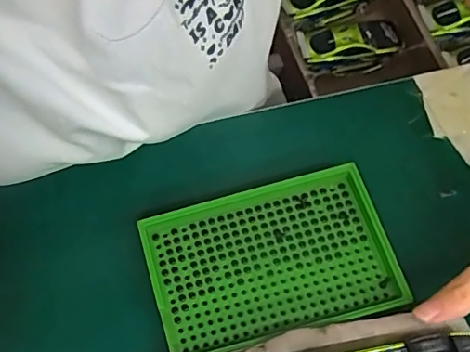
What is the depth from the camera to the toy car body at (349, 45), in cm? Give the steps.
Opposite edges: (302, 55), (400, 38)
True size across the line of sight ≈ 12.2 cm
Size in pixels = √((400 - 302)² + (55 - 38)²) = 99 px
Focal length ≈ 520 px
Distance from the camera = focal length · true size / size in pixels = 520 · 12.2 / 99 = 64.1 cm
